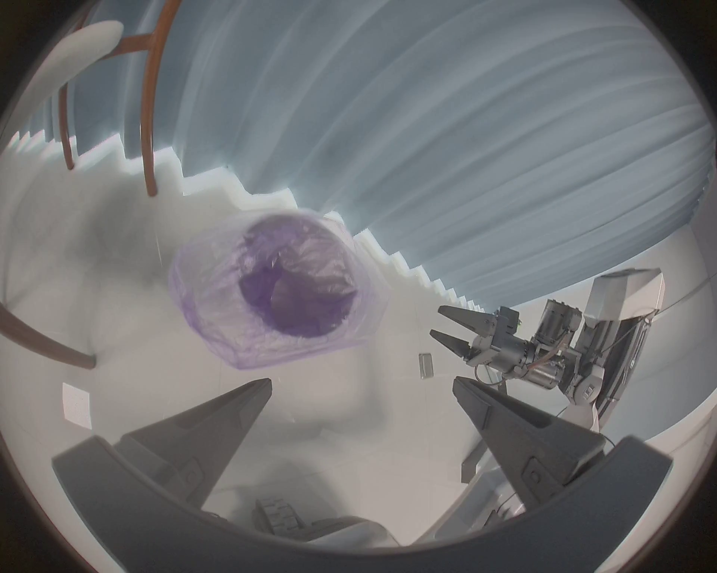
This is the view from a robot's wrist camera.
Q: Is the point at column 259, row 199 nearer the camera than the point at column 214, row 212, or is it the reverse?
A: point at column 214, row 212
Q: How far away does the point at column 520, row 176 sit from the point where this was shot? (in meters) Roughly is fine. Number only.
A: 0.44
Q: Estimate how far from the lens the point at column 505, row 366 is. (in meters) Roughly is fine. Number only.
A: 0.22
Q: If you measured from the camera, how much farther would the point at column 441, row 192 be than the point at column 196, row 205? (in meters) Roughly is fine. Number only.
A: 0.17
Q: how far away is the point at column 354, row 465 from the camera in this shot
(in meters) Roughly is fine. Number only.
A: 0.42
